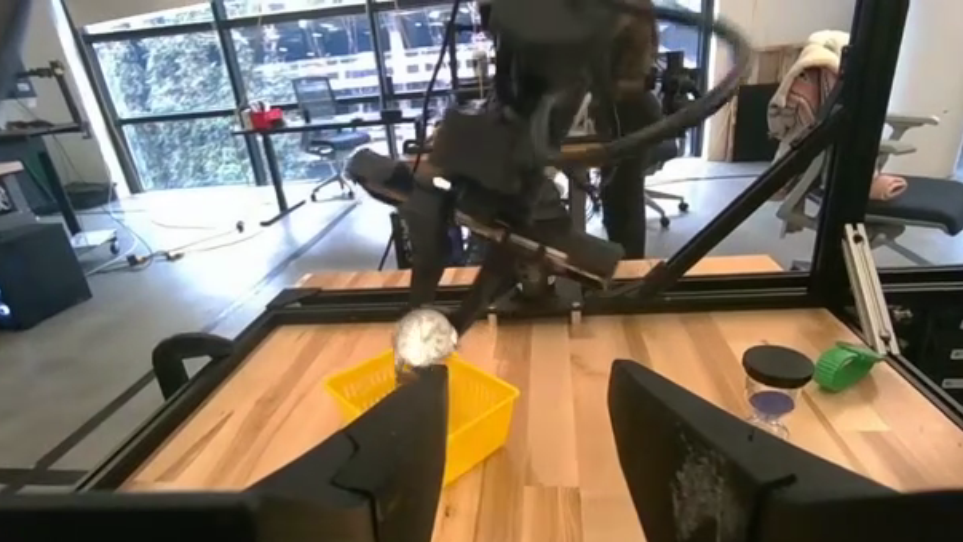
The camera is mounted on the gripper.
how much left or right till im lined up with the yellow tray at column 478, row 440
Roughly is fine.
Something like 2cm to the left.
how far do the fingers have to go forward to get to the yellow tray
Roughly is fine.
About 26cm, forward only.
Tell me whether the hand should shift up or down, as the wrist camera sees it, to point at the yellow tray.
Down, as the camera sees it.
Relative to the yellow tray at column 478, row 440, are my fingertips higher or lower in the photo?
In the photo, the fingertips appear higher than the yellow tray at column 478, row 440.
